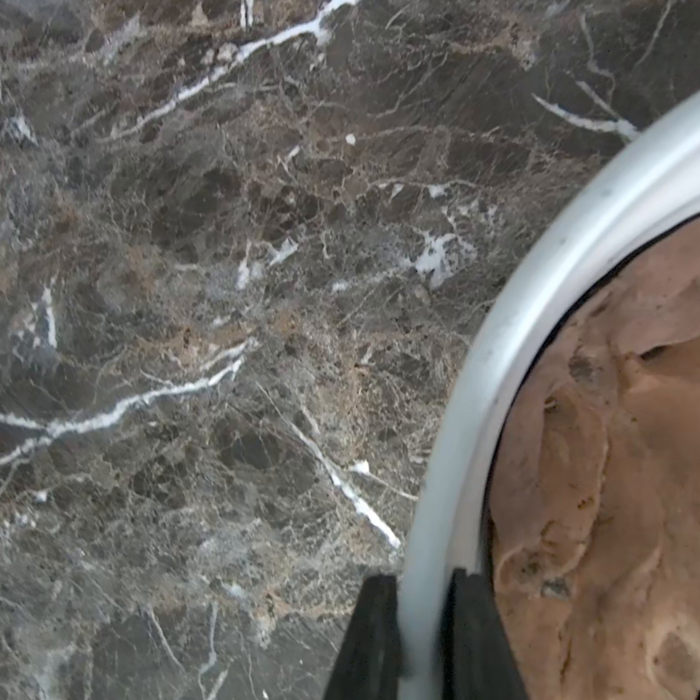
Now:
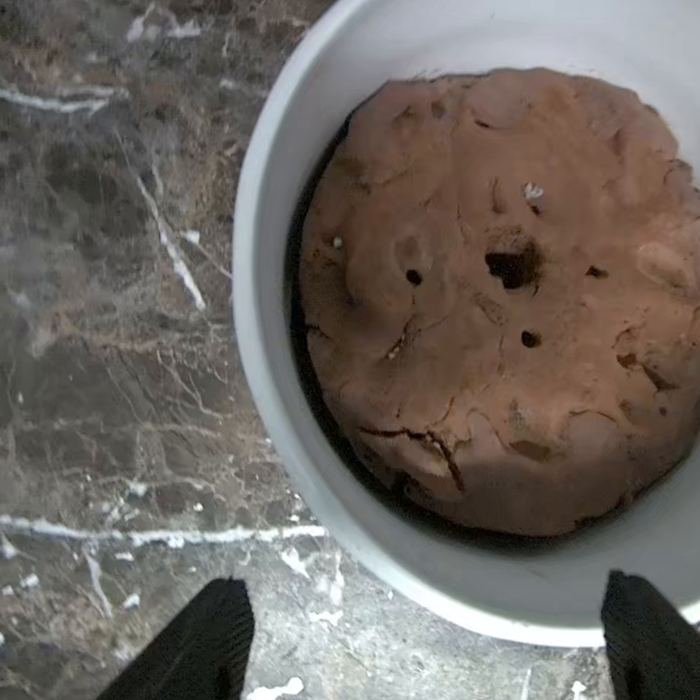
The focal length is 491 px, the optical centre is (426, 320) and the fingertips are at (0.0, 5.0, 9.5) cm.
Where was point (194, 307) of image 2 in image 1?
[389, 547]
